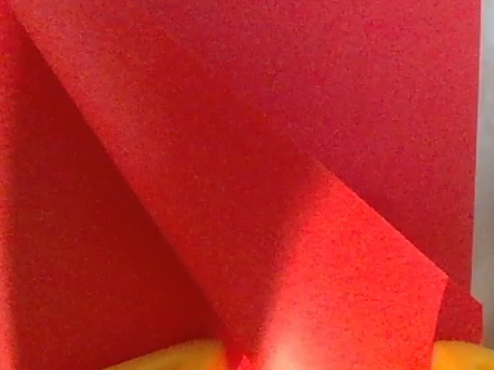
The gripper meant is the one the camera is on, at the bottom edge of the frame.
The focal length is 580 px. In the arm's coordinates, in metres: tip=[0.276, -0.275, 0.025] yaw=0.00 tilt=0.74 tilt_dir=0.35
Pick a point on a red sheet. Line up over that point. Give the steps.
Red sheet: at (303, 48)
Where the gripper would land: (327, 368)
Gap right in the picture ~ 0.003 m
Gap up in the picture ~ 0.050 m
Picture right, in the arm's axes = (cos(yaw), sin(yaw)) = (cos(0.00), sin(0.00)) = (1.000, 0.000)
Picture up, in the arm's axes = (-sin(yaw), cos(yaw)) = (0.000, 1.000)
Move = gap right * picture right + gap up * picture up = 0.003 * (1.000, 0.000) + 0.050 * (0.000, 1.000) = (0.003, 0.050) m
Goal = tip + move = (0.276, -0.275) + (0.003, 0.050) = (0.279, -0.225) m
Length of the move = sqrt(0.003**2 + 0.050**2) = 0.050 m
Already lined up (within 0.02 m)? 0.050 >= 0.02, so no
